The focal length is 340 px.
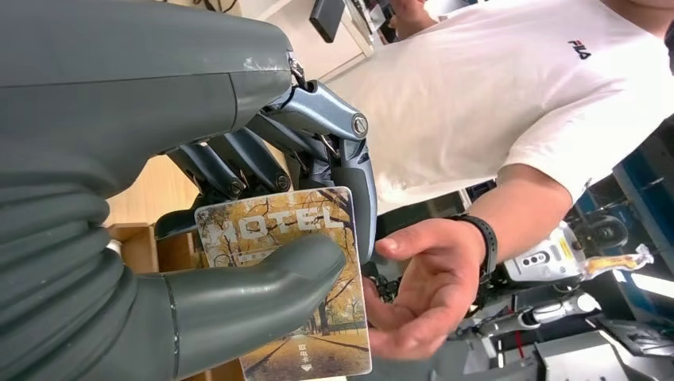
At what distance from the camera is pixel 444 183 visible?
0.638 metres

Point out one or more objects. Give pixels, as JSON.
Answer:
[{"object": "room key", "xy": [345, 306]}]
